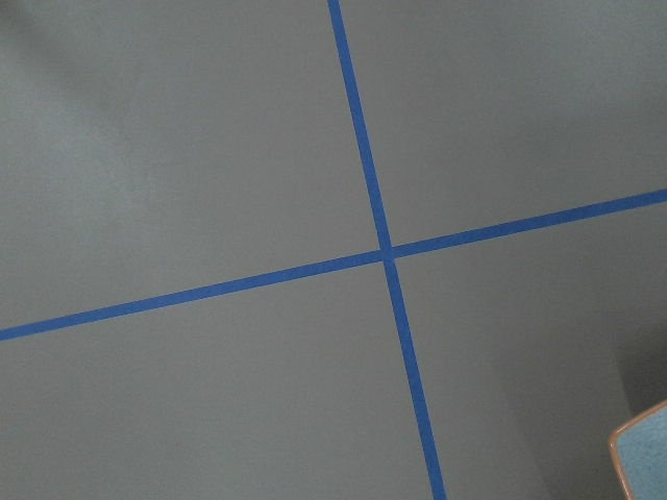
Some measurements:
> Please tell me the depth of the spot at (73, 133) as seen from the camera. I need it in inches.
Around 17.9 inches
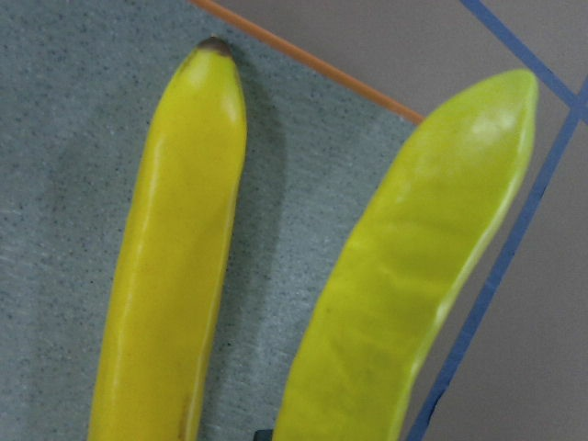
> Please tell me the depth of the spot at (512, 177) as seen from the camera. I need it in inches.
Around 5.3 inches
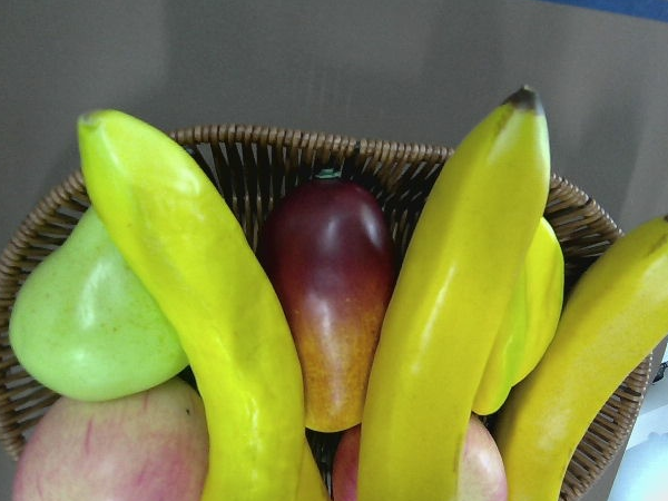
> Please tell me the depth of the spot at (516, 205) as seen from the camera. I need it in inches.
Around 6.7 inches
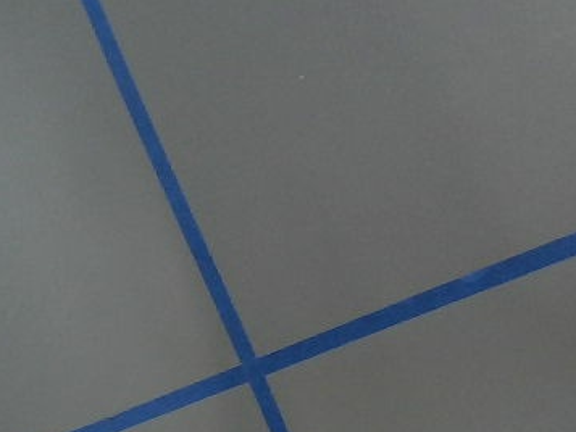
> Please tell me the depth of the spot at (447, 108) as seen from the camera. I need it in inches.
Around 14.0 inches
